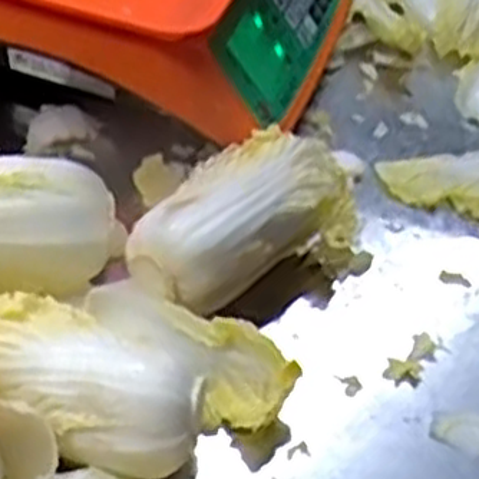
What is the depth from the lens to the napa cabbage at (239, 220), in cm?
57.9
